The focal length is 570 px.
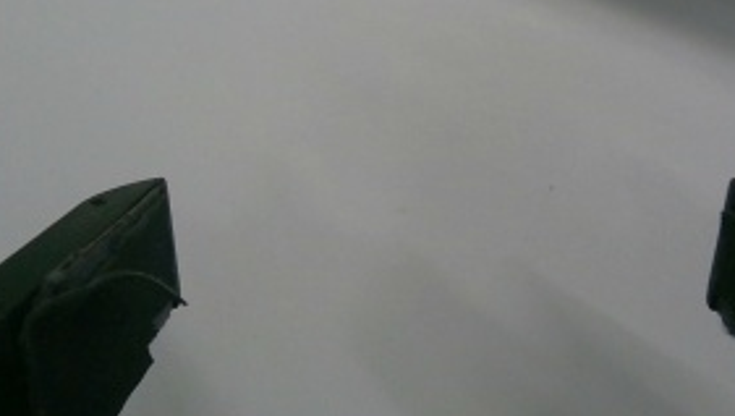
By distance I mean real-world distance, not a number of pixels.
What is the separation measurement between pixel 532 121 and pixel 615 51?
36 mm

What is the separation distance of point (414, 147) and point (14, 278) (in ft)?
0.353

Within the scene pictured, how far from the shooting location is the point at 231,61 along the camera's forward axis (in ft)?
0.591

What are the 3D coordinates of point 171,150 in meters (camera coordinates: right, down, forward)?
(-0.057, -0.017, 0.167)

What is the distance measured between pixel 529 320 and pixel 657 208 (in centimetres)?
4.4

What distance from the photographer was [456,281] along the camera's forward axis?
0.451 ft

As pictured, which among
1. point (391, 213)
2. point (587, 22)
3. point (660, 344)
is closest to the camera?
point (660, 344)

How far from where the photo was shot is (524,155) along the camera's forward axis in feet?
0.493

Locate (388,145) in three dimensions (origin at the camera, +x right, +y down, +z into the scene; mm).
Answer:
(6, -18, 158)

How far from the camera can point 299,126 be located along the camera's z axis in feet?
0.540

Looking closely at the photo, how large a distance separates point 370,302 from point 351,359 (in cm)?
1.4

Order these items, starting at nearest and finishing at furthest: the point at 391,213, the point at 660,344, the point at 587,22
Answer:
the point at 660,344
the point at 391,213
the point at 587,22

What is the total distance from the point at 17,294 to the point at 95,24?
0.163 meters

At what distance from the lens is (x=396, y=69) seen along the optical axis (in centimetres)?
17.0

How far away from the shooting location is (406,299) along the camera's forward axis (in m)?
0.137

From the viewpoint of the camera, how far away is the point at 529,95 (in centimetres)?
15.9

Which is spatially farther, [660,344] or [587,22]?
[587,22]

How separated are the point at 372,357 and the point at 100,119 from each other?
0.112 meters

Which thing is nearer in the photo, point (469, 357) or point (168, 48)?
point (469, 357)

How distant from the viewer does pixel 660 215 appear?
138 mm

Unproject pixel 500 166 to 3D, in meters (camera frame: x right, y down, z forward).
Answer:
(0.036, -0.011, 0.150)

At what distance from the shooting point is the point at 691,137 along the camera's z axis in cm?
14.6

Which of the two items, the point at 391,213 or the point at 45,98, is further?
the point at 45,98
